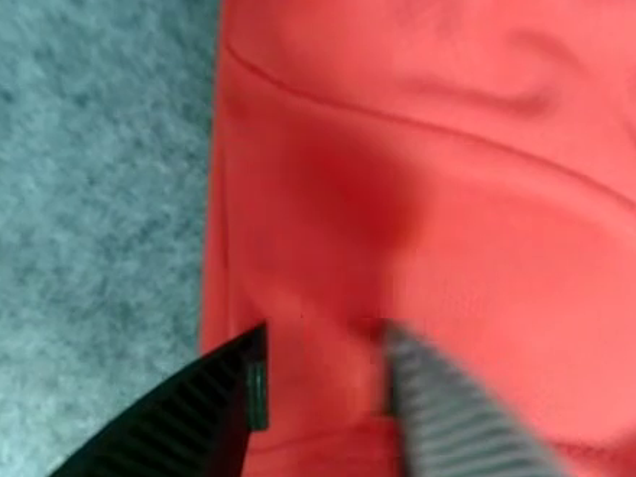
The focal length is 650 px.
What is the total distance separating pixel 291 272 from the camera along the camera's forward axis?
0.416ft

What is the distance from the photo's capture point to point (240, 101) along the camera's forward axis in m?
0.115

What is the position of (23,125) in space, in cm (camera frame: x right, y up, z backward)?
(-5.3, 2.0, -11.7)

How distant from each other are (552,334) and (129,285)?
8.5 cm

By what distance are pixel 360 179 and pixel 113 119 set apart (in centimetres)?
4.6

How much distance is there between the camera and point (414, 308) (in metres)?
0.129

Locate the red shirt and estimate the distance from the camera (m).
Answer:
(489,162), 0.118 m

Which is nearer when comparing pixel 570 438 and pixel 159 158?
pixel 159 158

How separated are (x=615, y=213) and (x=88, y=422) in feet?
0.381

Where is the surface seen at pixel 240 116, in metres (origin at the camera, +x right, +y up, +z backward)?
(-0.014, 0.022, -0.116)

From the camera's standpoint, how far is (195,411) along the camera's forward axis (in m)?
0.102

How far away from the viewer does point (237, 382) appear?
11.0cm

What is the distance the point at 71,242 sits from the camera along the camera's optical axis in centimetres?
12.6

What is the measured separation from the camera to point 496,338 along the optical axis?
131 mm

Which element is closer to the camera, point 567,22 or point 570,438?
point 567,22

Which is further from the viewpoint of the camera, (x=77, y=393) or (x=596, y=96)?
(x=77, y=393)

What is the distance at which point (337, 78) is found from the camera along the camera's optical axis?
0.113 metres

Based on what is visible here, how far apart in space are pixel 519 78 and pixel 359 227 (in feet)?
0.125
